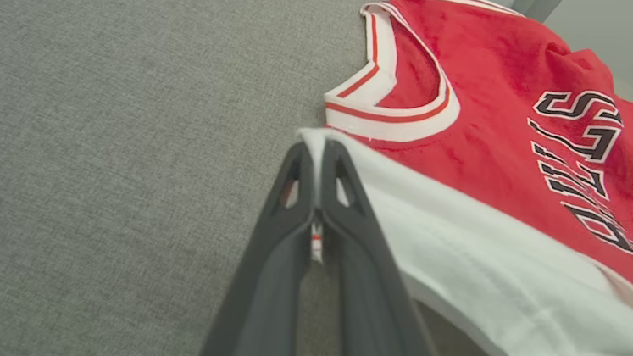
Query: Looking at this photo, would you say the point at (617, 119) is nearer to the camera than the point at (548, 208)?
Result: No
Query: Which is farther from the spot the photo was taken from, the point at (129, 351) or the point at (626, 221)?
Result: The point at (626, 221)
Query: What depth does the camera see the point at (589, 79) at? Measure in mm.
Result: 306 millimetres
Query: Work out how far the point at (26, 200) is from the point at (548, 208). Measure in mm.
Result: 259 millimetres
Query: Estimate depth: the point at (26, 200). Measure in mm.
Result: 161 millimetres
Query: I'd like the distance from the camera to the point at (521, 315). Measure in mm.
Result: 121 millimetres
